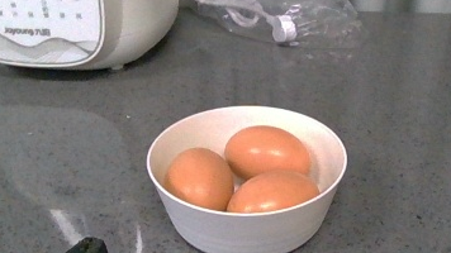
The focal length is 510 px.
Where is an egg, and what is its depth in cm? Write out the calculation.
Position in the image: (198, 176)
Edge pixels: (169, 164), (232, 189)
Size in the image = √((232 − 169)² + (189 − 164)²) = 68 px
Physical size ≈ 4.2 cm
Distance from the camera = focal length × physical size ÷ size in the image = 510 × 4.2 ÷ 68 = 31.5 cm
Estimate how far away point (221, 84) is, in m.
0.50
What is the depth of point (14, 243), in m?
0.30
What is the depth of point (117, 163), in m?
0.38
